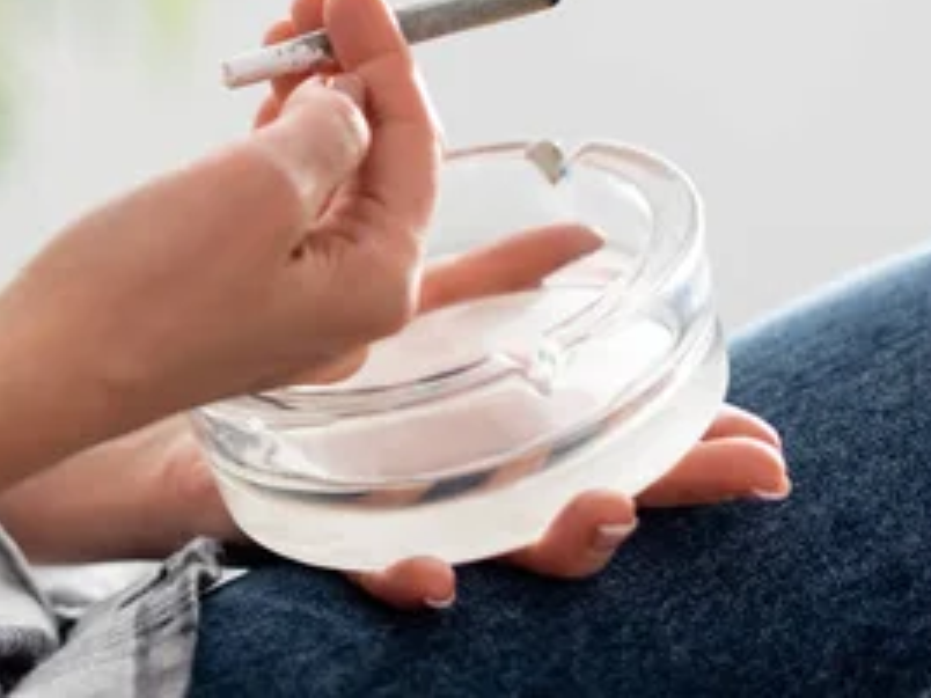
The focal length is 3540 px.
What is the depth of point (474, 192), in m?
0.972
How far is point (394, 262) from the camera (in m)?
0.788
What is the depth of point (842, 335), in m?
0.951
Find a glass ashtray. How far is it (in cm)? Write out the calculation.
Position in the image: (495, 373)
Opposite edges: (265, 546), (696, 220)
Apparent size = √((696 - 265)² + (546 - 220)²) = 540 px
Physical size ≈ 13.0 cm
Distance from the camera = focal length · physical size / apparent size = 3540 · 13.0 / 540 = 85.2 cm
